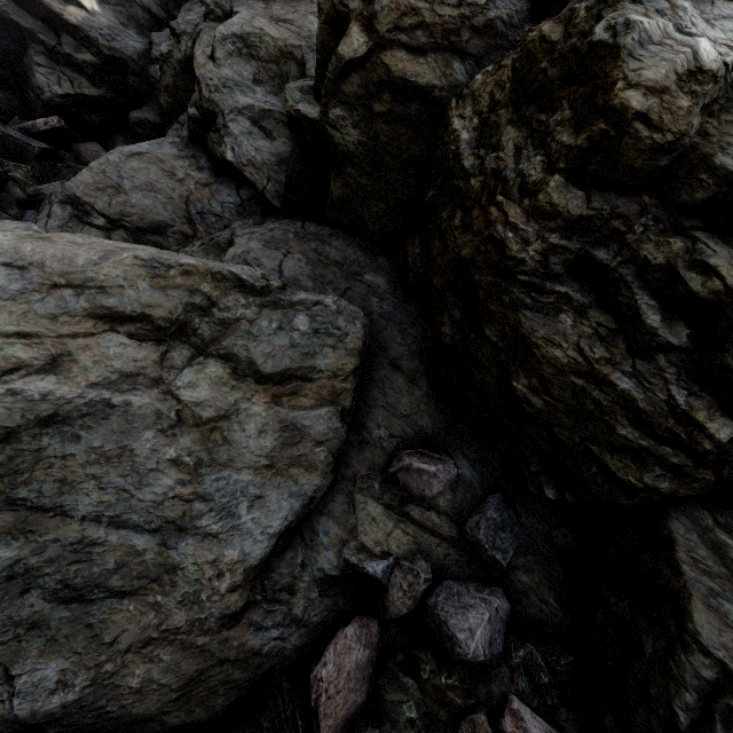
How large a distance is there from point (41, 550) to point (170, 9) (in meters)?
12.0

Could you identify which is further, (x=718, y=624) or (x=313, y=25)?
(x=313, y=25)

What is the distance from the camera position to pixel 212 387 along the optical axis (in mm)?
2908

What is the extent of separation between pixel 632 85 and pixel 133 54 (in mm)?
10635

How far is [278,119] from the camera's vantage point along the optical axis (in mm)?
6027

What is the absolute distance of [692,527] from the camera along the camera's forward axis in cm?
279

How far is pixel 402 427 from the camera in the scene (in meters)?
3.91

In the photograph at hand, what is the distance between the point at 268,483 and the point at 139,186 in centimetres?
556

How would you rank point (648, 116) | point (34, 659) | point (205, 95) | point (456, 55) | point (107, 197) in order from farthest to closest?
point (205, 95), point (107, 197), point (456, 55), point (34, 659), point (648, 116)

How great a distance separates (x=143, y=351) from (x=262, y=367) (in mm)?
896

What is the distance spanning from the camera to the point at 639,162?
2393 mm

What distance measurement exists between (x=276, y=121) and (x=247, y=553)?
20.8 ft

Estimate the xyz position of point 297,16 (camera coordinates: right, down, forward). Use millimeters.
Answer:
(-1250, -6310, 6609)

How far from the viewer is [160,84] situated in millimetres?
7859

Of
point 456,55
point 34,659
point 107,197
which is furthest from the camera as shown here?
point 107,197

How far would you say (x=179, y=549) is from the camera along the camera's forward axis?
270 cm

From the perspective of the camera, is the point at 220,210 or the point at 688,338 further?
the point at 220,210

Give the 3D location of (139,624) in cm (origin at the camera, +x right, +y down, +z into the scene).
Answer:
(-162, 184, 262)

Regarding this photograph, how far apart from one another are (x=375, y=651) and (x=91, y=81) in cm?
1186

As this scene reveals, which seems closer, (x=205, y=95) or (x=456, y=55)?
(x=456, y=55)

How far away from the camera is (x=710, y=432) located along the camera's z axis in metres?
2.51

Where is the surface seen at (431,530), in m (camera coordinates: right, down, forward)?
(0.61, 1.55, 3.47)

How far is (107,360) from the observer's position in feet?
8.45
